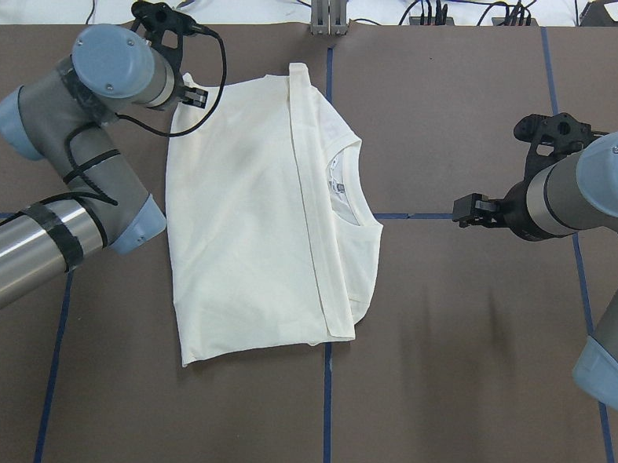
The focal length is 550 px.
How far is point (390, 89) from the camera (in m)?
0.986
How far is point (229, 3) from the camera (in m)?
1.198
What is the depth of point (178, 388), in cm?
79.5
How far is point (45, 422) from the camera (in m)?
0.777
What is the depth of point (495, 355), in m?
0.821
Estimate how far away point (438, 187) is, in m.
0.924
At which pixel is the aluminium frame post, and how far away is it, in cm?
(328, 17), 99.0 cm
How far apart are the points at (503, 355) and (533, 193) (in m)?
0.324
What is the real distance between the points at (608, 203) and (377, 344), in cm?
42.8
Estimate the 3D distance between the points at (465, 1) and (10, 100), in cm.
96.2
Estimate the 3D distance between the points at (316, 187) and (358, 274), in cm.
16.6
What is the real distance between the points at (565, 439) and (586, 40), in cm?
73.7
